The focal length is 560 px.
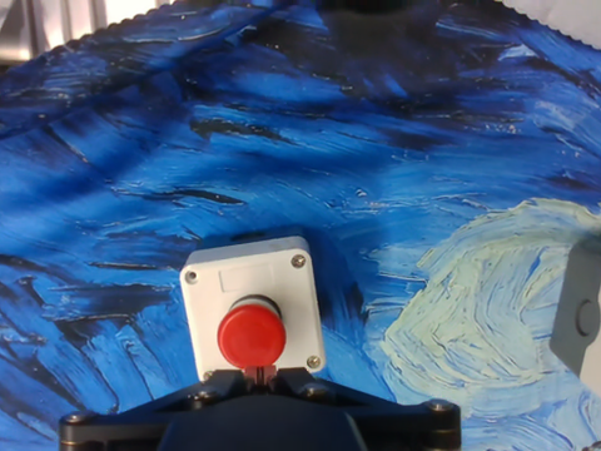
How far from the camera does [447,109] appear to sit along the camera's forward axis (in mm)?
351

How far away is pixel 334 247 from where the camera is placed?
0.369 meters

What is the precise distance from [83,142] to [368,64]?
18.4 centimetres

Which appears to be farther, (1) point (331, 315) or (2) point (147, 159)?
(1) point (331, 315)

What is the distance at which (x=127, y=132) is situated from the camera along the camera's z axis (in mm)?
349

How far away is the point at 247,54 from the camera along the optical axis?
0.342 metres

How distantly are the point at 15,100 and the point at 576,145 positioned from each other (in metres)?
0.325

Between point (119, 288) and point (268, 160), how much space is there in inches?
5.13

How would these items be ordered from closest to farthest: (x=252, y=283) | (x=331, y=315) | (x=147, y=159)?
(x=252, y=283) → (x=147, y=159) → (x=331, y=315)

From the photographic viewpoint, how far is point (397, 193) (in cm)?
36.1

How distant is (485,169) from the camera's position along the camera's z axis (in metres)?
0.359

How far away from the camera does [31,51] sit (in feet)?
1.110

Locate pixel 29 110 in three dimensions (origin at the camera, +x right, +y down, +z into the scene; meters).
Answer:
(-0.143, -0.061, 0.293)

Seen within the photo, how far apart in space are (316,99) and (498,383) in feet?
0.739

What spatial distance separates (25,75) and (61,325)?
0.559 feet

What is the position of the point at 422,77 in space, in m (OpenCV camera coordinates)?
(0.074, -0.090, 0.348)

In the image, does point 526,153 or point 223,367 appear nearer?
point 223,367

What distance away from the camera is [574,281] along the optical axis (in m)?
0.364

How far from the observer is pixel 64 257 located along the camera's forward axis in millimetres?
364

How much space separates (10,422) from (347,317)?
9.63 inches

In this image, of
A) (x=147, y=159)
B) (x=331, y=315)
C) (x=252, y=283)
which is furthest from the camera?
(x=331, y=315)

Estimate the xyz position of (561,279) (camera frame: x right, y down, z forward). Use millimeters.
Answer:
(168, 35, 376)
